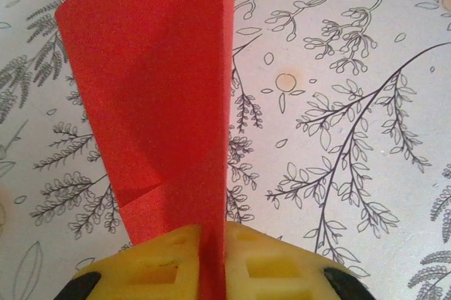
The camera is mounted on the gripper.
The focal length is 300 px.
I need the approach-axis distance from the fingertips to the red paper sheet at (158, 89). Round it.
2in
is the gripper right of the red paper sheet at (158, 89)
yes
